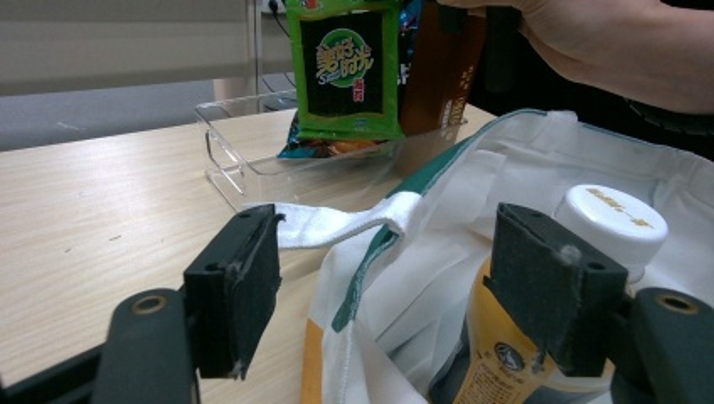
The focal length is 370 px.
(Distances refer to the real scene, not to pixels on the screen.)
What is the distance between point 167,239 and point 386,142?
218 mm

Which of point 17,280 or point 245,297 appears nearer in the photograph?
point 245,297

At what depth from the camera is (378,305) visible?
276mm

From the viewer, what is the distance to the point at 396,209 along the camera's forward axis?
0.502ft

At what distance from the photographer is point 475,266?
1.042 ft

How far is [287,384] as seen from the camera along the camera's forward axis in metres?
0.229

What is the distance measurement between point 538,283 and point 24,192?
44.5 cm

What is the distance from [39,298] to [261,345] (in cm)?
16.1

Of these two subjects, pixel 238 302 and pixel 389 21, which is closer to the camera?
pixel 238 302

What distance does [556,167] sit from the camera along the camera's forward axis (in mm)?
280

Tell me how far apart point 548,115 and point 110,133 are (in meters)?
1.995

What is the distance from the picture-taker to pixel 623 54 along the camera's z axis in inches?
9.23

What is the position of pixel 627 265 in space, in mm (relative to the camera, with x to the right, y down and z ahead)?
(82, 19, 110)

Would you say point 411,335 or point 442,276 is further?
point 442,276

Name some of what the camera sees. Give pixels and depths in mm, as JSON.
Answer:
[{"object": "white strap", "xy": [337, 223], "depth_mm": 173}, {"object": "white cap", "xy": [613, 221], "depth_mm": 111}]

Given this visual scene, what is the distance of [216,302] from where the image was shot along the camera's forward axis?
0.067m

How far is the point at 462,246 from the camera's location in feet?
1.090

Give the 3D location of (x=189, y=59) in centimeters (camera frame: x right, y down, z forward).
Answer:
(-68.6, -58.5, 148.9)
